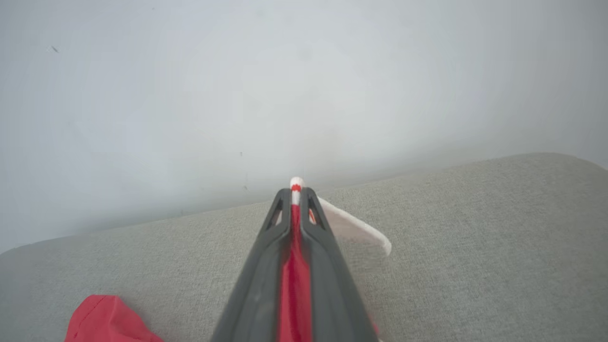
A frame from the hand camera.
- depth to point (127, 111): 0.37 m
- depth to point (510, 118): 0.41 m
- depth to point (490, 322): 0.17 m
